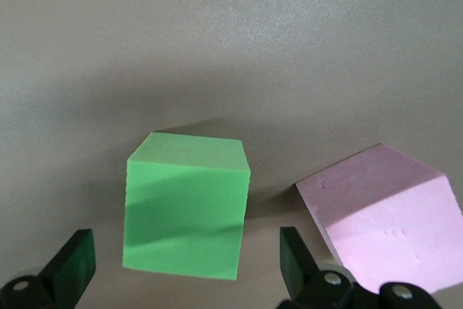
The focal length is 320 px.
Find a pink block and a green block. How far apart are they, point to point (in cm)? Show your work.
Pink block: at (385, 210), depth: about 15.3 cm
Green block: at (187, 181), depth: about 15.1 cm
Offset across the image: about 9.8 cm
Depth offset = 15.3 - 15.1 = 0.2 cm
Straight-line distance = sqrt(offset across the image^2 + depth offset^2) = sqrt(9.8^2 + 0.2^2) = 9.8 cm
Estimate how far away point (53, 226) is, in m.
0.223
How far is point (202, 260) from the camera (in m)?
0.157
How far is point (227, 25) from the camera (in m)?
0.194
